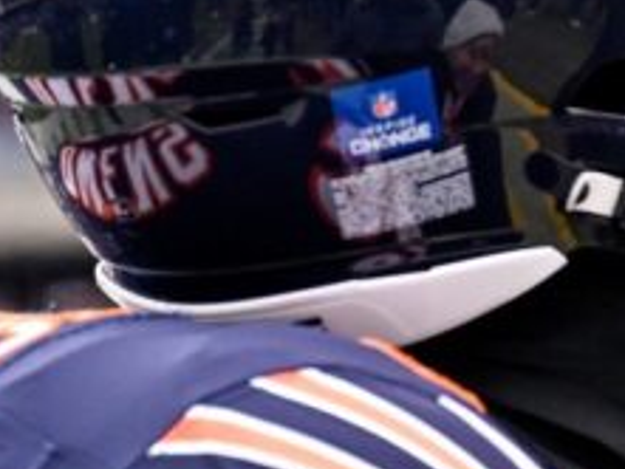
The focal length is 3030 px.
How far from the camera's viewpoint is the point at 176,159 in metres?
1.63

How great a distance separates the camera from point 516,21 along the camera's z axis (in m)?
1.63

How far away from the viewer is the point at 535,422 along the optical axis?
161 cm

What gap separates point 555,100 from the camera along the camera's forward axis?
65.4 inches

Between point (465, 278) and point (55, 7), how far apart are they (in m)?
0.26

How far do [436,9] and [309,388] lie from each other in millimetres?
300

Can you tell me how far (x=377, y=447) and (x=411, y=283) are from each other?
27 centimetres

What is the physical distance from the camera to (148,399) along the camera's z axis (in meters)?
1.36

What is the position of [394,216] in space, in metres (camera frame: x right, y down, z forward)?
(0.04, -0.01, 1.61)

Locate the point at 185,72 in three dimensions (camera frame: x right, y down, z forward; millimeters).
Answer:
(-67, -85, 1595)

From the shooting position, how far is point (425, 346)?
5.35 feet

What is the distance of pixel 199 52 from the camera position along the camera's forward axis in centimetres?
159

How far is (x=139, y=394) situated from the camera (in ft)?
4.49

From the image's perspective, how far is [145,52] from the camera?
5.25ft

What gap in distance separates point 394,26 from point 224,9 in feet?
0.29

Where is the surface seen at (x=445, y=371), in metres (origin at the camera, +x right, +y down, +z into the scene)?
(0.07, 0.07, 1.62)

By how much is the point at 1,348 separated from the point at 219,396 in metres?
0.15
